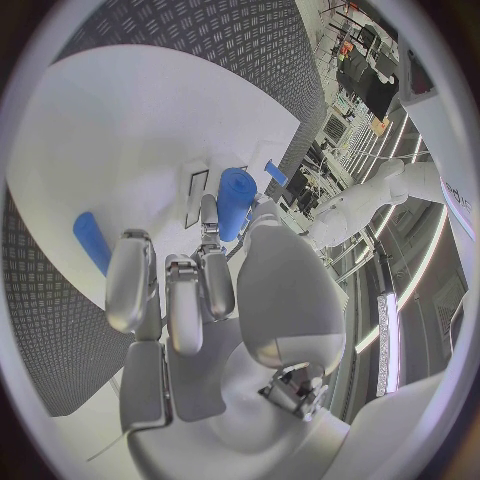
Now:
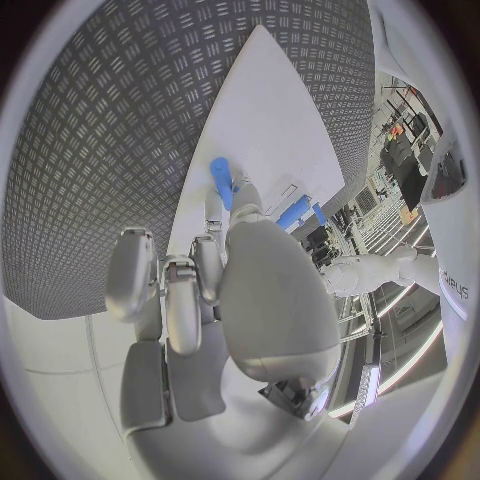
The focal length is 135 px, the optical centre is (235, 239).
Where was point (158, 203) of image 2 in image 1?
[69, 300]
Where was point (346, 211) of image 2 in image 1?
[316, 148]
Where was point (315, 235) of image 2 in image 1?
[294, 184]
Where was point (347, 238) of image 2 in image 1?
[325, 175]
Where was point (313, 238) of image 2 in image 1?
[293, 187]
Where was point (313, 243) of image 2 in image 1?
[295, 192]
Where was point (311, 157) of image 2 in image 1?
[214, 116]
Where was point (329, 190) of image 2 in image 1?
[281, 139]
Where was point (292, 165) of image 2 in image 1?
[184, 149]
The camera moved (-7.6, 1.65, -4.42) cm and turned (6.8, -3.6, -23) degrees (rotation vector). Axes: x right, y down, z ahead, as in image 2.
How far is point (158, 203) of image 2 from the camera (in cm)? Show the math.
In image 1: (69, 300)
Lens distortion: too large to triangulate
Depth by eye ≈ 10.8 cm
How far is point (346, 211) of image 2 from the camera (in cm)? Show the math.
In image 1: (316, 148)
Lens distortion: too large to triangulate
Depth by eye ≈ 60.9 cm
